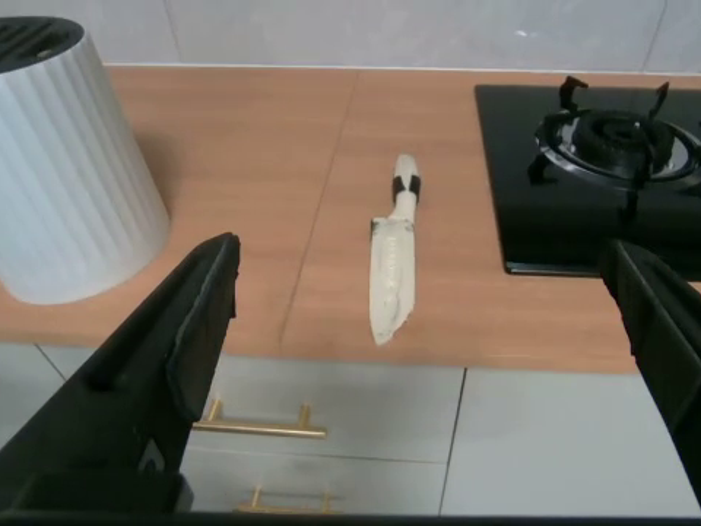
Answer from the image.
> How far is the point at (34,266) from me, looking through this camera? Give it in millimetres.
Approximately 433 millimetres
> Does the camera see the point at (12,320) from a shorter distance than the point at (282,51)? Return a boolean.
True
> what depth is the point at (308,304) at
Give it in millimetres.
Approximately 434 millimetres
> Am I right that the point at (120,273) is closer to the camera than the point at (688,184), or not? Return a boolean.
True
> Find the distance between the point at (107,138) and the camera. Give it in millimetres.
Approximately 415 millimetres
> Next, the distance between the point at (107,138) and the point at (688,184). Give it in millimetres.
Approximately 623 millimetres
